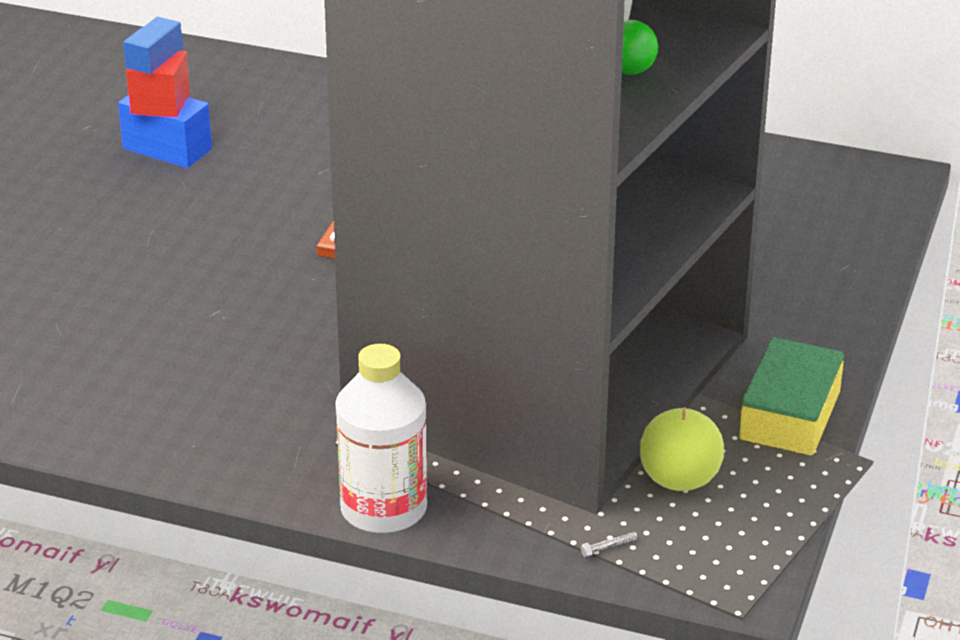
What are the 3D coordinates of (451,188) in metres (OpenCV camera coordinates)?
(-0.021, -0.095, 1.631)

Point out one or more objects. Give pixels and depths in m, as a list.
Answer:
- bolt (606, 544): 1.684 m
- block (153, 45): 2.084 m

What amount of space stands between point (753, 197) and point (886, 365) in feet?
0.670

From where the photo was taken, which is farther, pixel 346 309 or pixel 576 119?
pixel 346 309

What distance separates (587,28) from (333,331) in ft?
1.684

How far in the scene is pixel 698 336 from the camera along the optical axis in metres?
1.897

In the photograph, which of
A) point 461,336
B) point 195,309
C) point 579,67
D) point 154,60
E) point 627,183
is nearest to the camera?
point 579,67

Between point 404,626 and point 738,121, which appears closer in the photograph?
point 738,121

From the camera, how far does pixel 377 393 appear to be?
5.424ft

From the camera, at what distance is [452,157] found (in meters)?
1.615

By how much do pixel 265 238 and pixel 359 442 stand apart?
0.426m

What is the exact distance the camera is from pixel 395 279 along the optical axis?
1.707m

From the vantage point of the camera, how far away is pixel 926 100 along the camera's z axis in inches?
83.62

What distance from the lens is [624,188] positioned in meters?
1.817

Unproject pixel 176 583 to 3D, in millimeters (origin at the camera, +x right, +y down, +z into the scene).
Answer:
(-374, 325, 2781)

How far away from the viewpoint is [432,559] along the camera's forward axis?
5.529ft

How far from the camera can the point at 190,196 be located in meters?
2.101

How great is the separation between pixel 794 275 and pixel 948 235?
272 mm
